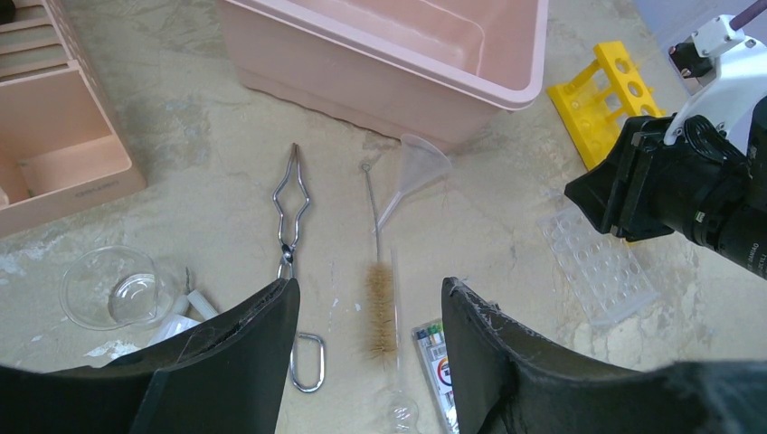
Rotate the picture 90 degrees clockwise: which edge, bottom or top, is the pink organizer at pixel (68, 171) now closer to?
Top

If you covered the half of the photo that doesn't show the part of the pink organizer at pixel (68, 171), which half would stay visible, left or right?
Left

